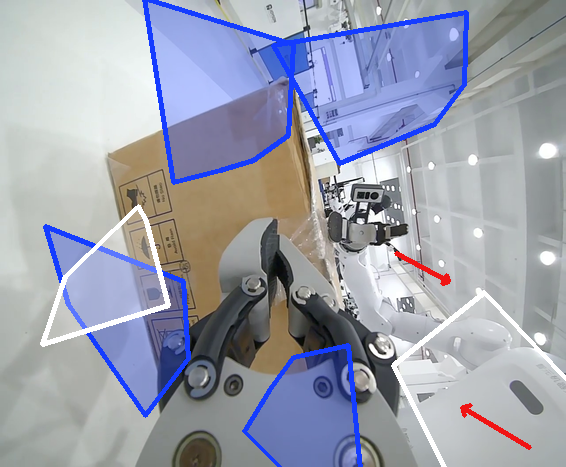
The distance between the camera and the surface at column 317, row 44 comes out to 6.0 m.
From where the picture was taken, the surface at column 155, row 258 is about 0.2 m away.
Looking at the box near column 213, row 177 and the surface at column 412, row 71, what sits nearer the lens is the box near column 213, row 177.
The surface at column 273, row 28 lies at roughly 3.3 m from the camera.
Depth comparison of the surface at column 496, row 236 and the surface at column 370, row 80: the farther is the surface at column 370, row 80.
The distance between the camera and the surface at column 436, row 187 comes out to 7.0 m.
